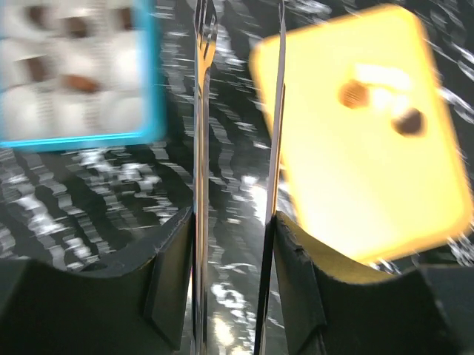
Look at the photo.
If someone accidentally deleted half the image and the chocolate at pixel (409, 125) survived, which half went, left or right?
Answer:
left
Where would you grab the yellow tray at pixel (379, 192), its right or left side, to pull it out toward the nearest side edge of the image?
Answer:
right
Which direction of camera yaw, right or left, would bring the blue box at pixel (53, 53) closer to the middle of the image?
Answer:
left
Ignoring the half of the frame that the yellow tray at pixel (379, 192) is missing from, which half remains to look at, right or left?
Answer:
right
